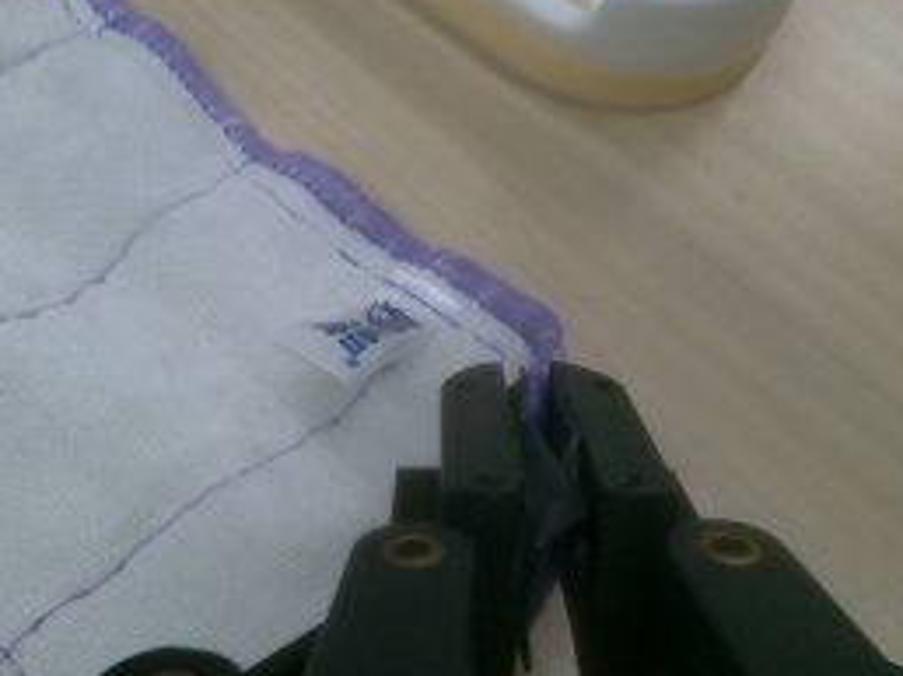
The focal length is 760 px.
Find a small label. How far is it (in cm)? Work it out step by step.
Pixel: (355, 345)
Edges: (304, 359), (426, 325)
Apparent span = √((426 - 304)² + (359 - 325)²) = 127 px
True span ≈ 1.7 cm
Depth = focal length × true span / apparent span = 760 × 1.7 / 127 = 10.2 cm
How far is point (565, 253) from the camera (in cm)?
13.4
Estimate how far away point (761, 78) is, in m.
0.150
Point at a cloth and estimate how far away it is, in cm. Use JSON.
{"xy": [50, 478], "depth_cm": 9.3}
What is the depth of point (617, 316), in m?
0.130
